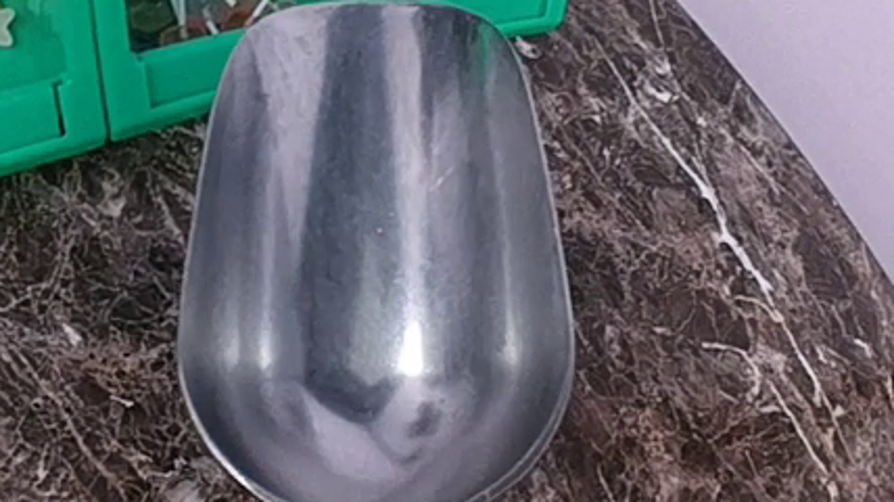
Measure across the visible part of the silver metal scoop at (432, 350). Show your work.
Actual span ≈ 5.7 cm
Edge pixels: (180, 350), (573, 350)
Span in pixels = 573 − 180 = 393 px
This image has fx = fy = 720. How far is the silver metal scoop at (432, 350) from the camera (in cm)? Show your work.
Depth = focal length × actual span / span in pixels = 720 × 5.7 / 393 = 10.4 cm
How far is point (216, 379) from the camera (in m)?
0.098
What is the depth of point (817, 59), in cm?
46.8
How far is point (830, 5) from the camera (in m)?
0.438
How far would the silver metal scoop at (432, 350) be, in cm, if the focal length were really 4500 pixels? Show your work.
Depth = focal length × actual span / span in pixels = 4500 × 5.7 / 393 = 65.3 cm
